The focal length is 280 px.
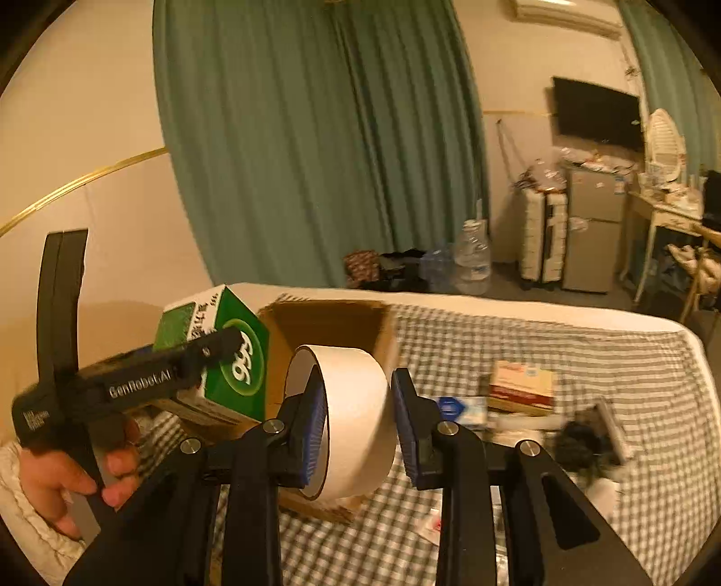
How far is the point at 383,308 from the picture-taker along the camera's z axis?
0.387 m

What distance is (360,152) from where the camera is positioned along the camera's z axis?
189.7cm

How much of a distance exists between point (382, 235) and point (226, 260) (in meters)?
1.490

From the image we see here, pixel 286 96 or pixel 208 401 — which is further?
pixel 286 96

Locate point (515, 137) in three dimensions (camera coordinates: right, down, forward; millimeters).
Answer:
(1052, -1116, 1430)

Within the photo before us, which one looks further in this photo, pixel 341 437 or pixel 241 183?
pixel 241 183

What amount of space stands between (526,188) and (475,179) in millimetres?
470

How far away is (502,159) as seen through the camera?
61.51 inches

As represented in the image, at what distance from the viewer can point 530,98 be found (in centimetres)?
121.7

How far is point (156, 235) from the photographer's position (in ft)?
2.244

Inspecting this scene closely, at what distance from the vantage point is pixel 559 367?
36.8 cm

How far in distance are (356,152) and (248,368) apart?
204.4 centimetres

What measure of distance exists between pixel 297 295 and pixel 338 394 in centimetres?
67.4

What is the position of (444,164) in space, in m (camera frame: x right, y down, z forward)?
(0.621, -1.009, 1.804)

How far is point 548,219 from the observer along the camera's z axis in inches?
51.03

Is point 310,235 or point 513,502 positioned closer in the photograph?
point 513,502

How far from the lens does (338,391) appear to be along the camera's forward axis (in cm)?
10.2

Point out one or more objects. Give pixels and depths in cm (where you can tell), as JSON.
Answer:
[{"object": "white tape roll", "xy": [356, 419], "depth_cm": 10.0}, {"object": "medicine box", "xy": [239, 361], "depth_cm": 17.0}, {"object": "cardboard box", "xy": [334, 325], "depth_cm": 44.1}, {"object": "orange-red carton", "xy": [523, 383], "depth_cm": 34.5}, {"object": "large water bottle", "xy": [471, 262]}]
